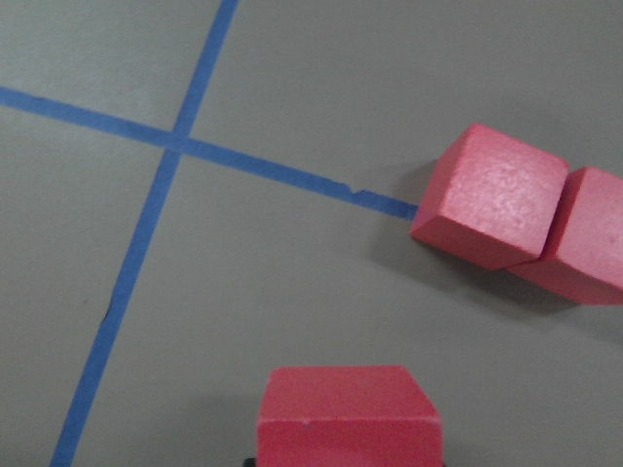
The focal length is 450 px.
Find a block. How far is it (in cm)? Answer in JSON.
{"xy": [488, 206], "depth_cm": 20.7}
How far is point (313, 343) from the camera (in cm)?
24.1
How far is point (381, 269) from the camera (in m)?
0.249
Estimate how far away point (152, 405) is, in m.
0.232
